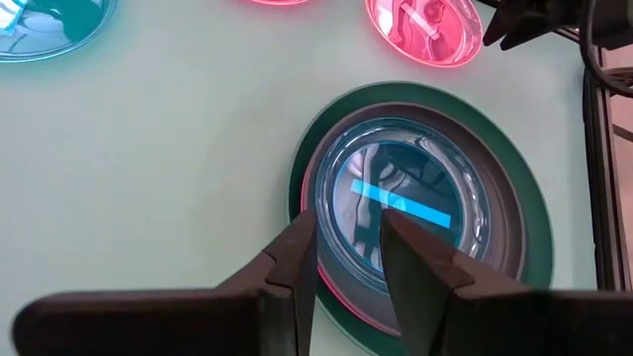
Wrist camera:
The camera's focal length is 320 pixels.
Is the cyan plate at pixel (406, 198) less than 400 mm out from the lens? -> yes
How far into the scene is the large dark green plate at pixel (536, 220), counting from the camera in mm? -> 304 mm
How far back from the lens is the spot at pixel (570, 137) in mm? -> 405 mm
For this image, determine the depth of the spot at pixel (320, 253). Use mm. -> 246 mm
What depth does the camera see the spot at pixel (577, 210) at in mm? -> 365 mm
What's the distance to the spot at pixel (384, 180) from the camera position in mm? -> 288 mm
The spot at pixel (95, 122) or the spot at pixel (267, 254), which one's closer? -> the spot at pixel (267, 254)
